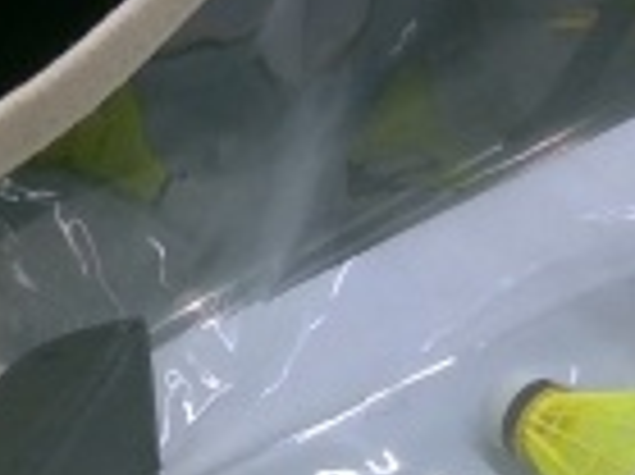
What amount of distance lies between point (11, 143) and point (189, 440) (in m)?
0.212

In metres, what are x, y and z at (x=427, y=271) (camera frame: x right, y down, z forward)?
(0.043, 0.013, 0.384)

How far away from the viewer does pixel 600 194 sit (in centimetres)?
39.4

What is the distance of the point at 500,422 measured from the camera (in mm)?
324

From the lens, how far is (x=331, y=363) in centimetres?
36.0

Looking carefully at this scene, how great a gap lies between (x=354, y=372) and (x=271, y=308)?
0.049m

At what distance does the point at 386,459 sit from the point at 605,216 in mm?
136

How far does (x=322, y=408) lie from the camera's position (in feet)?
1.136

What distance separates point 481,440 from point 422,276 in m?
0.082

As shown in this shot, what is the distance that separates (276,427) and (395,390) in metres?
0.043

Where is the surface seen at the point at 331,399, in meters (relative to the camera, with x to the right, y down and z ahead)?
(0.006, 0.057, 0.349)

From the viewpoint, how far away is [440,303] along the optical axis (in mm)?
370

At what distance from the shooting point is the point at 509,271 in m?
0.375

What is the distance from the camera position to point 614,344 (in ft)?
1.113

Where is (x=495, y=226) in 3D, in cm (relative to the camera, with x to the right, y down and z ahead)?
(7.2, -0.4, 39.4)

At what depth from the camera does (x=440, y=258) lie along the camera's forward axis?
0.388 meters

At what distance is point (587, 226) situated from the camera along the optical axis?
0.383m
